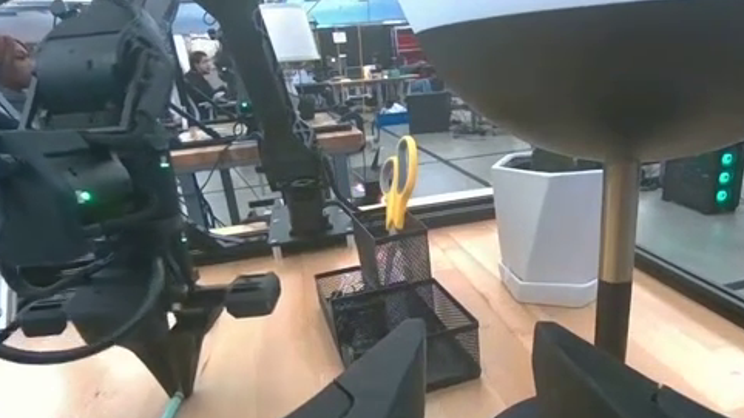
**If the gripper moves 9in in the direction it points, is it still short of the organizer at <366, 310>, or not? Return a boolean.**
true

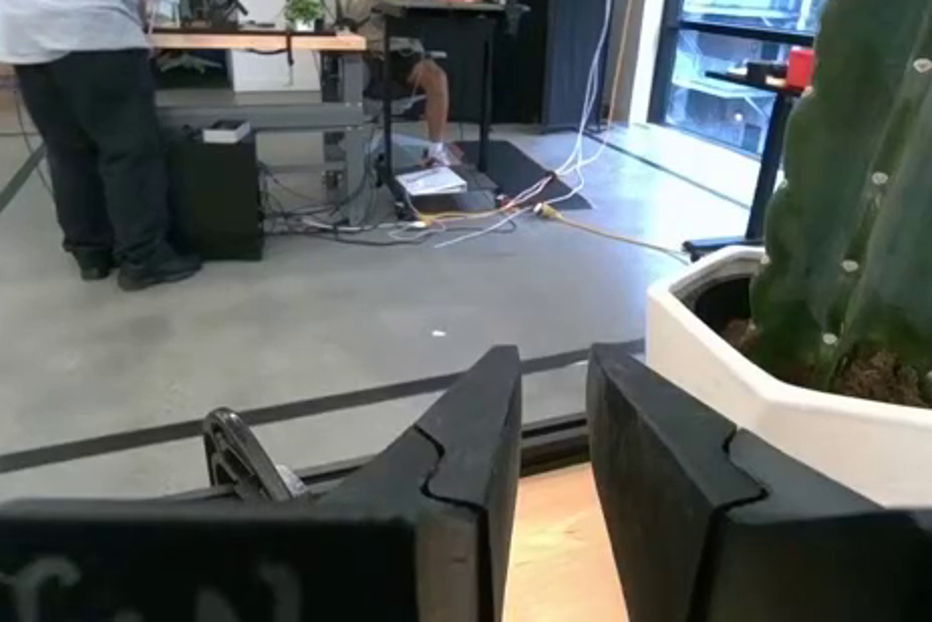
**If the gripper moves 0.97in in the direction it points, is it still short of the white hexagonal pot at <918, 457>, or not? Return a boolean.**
true

